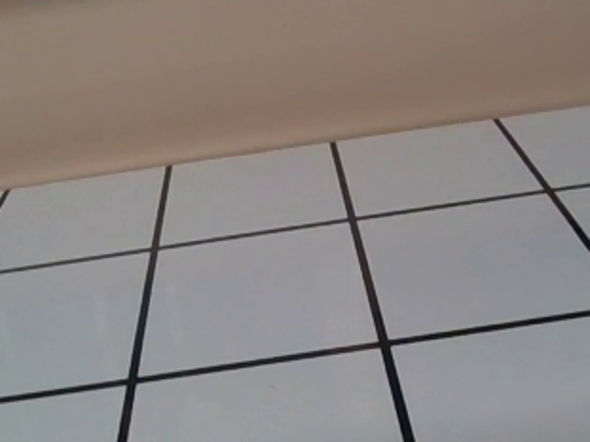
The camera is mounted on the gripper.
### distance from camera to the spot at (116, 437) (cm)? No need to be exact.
26

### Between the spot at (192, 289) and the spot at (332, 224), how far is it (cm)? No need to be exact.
8

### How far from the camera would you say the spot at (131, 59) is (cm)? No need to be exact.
47

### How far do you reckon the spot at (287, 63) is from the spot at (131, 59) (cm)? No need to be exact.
9

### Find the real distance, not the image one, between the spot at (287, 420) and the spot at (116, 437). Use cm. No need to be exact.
6

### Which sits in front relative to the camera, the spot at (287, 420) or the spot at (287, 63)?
spot at (287, 420)

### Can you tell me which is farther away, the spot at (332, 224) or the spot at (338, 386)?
spot at (332, 224)

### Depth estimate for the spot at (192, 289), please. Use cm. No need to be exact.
34

